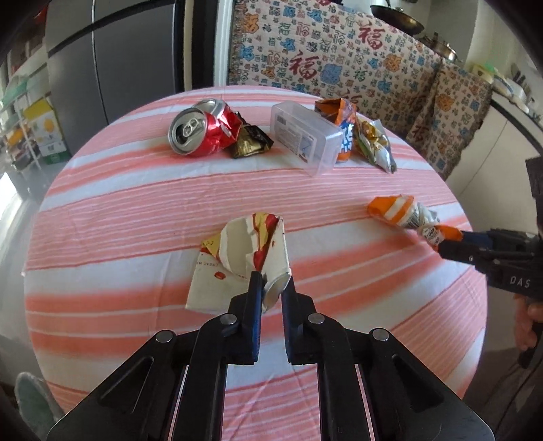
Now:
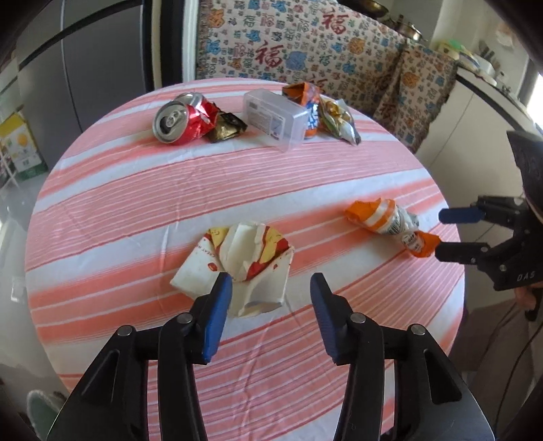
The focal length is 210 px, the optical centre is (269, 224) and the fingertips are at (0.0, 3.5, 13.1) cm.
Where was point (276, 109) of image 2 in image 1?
[307, 127]
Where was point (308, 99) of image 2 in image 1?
[343, 118]
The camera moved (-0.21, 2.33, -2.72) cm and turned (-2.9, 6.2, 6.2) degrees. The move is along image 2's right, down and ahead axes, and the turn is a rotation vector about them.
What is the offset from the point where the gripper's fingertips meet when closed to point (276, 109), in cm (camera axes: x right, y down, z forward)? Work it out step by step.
Match in image 1: (307, 127)
Lens distortion: too large to triangulate
Estimated depth ≈ 22.3 cm
Right of the camera ≈ 0.8 cm
Down from the camera ≈ -13.6 cm
Offset = (right, down, depth) - fingertips = (0.8, -13.6, 22.3) - (0.0, 3.5, 13.1) = (0.8, -17.1, 9.2) cm
Between the fingers? no
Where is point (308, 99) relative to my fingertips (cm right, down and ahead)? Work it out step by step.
Match in image 1: (343, 118)
Lens distortion: too large to triangulate
Estimated depth ≈ 23.3 cm
Right of the camera ≈ 5.0 cm
Down from the camera ≈ -16.0 cm
Offset = (right, down, depth) - fingertips = (5.0, -16.0, 23.3) - (0.0, 3.5, 13.1) = (5.0, -19.5, 10.2) cm
Between the fingers? no
